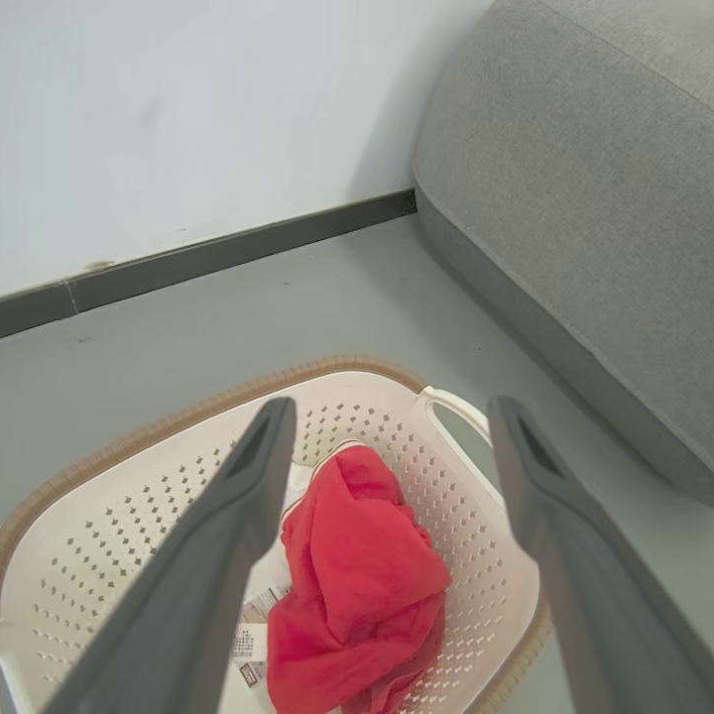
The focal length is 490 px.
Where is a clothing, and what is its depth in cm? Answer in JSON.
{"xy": [353, 584], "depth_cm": 30.1}
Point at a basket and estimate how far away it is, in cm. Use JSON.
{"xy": [95, 526], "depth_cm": 27.9}
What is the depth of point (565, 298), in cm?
48.1
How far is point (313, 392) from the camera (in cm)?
34.5
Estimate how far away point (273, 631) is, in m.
0.321
